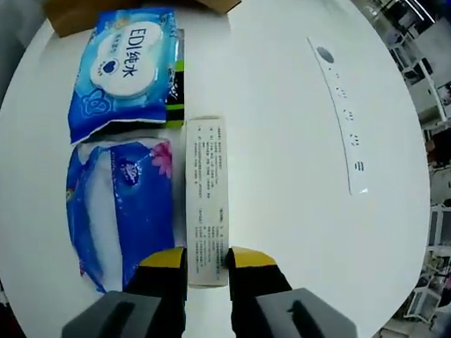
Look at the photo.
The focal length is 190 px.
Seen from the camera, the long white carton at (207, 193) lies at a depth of 11.5 centimetres.
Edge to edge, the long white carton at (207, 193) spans 2.6 centimetres.
